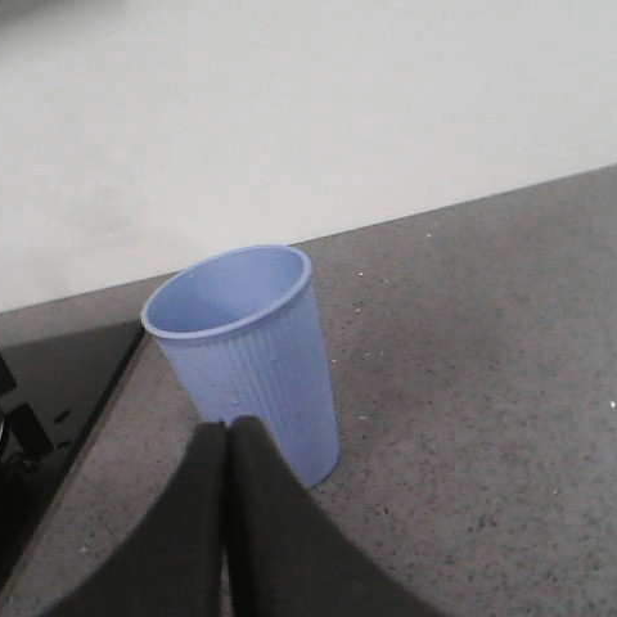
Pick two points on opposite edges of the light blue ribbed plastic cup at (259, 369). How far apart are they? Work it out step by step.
Actual span ≈ 6.7 cm
Edge pixels: (182, 382), (325, 359)
Span in the image = √((325 - 182)² + (382 - 359)²) = 145 px
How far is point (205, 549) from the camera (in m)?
0.072
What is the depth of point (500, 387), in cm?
33.1
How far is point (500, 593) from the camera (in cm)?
23.6
